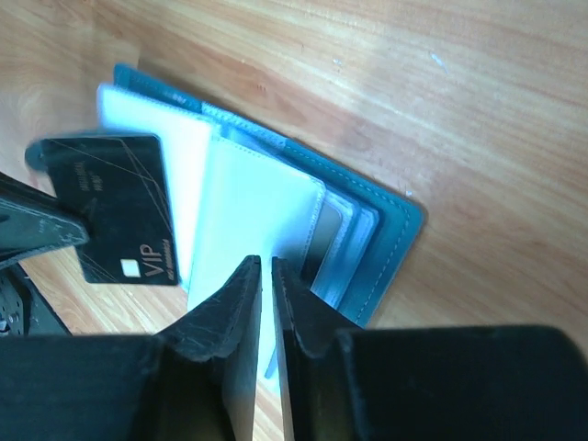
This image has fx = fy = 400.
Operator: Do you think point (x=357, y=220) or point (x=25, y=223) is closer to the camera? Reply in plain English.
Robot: Point (x=357, y=220) is in front.
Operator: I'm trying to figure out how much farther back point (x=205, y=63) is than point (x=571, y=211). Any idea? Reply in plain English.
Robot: Just about 0.064 m.
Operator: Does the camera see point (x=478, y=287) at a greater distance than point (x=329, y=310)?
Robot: Yes
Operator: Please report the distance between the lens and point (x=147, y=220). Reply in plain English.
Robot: Estimated at 0.193 m.
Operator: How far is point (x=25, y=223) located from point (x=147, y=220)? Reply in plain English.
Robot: About 0.056 m.
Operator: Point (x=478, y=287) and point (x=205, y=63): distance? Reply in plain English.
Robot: About 0.138 m, straight-line.
